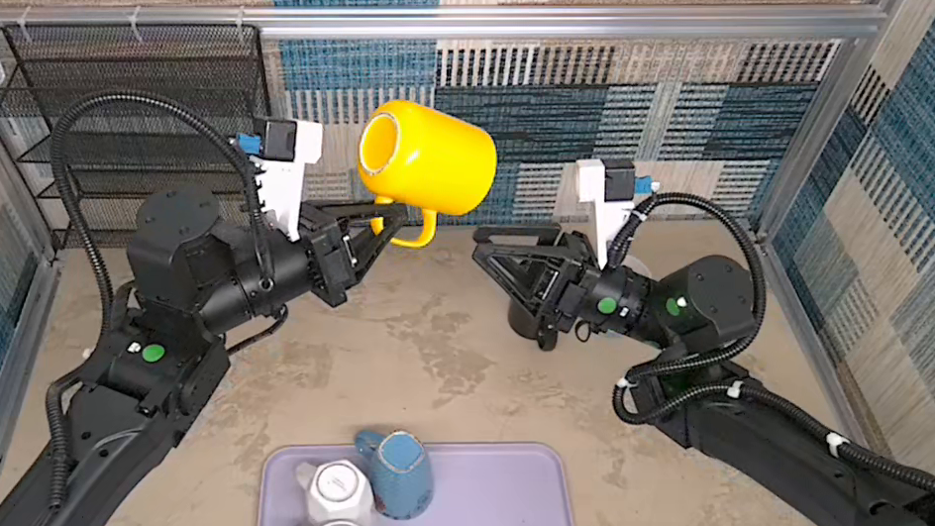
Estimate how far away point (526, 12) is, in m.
0.969
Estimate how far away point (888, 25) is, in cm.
96.4
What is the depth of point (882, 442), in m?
1.008
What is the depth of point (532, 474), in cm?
95.5
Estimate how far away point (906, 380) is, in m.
0.956
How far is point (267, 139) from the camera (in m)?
0.559
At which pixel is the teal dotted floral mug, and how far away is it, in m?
(398, 465), 0.853 m
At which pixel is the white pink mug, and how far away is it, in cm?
(339, 488), 83.2 cm
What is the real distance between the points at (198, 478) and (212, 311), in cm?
46.4
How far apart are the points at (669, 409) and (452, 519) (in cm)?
36.9
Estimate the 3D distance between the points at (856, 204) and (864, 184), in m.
0.029
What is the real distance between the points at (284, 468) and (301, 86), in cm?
52.9
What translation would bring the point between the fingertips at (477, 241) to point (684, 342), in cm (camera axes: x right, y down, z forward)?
16.8, 8.9, -4.7
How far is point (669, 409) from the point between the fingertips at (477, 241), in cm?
21.8
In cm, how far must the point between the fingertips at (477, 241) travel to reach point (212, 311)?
24.9
